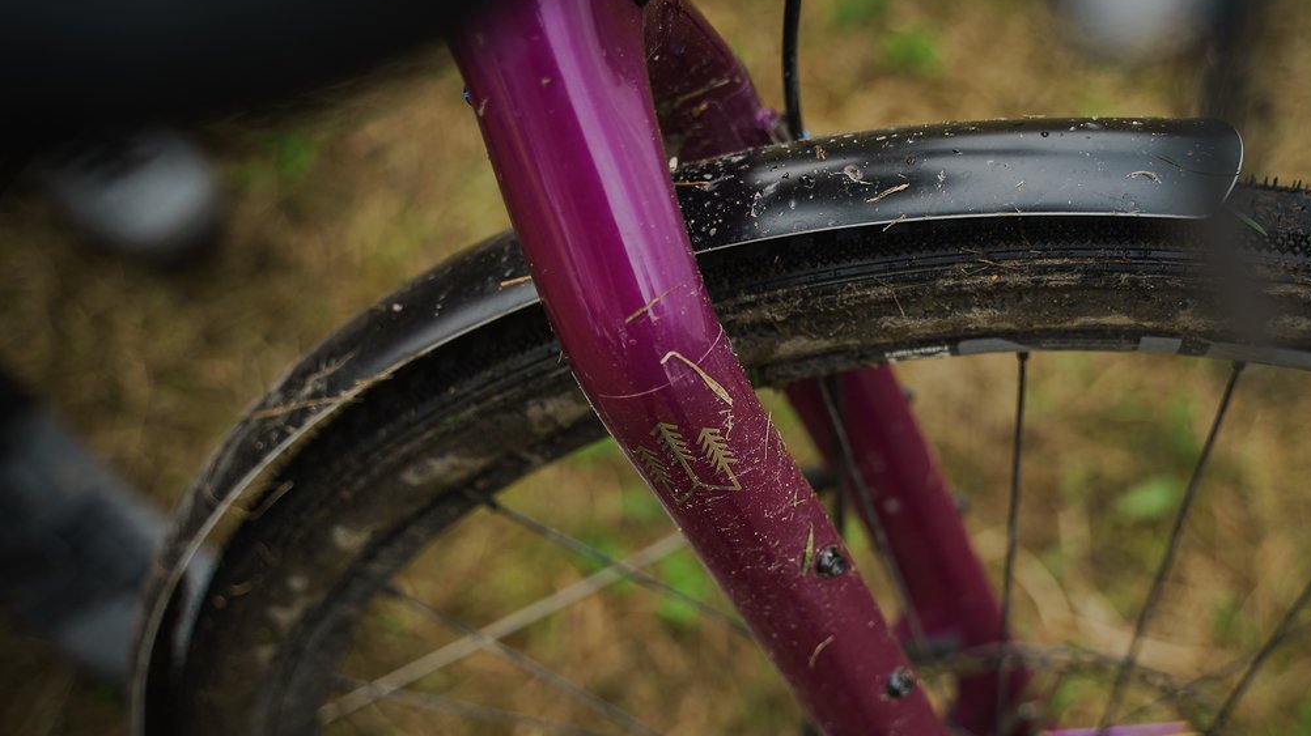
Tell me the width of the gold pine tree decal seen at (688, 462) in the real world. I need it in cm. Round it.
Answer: Something like 4 cm.
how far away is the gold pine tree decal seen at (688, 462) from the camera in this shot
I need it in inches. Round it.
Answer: 22 in or so.
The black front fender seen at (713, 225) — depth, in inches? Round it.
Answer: It's about 23 in away.
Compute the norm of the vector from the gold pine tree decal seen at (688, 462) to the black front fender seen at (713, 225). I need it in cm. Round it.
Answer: Roughly 9 cm.
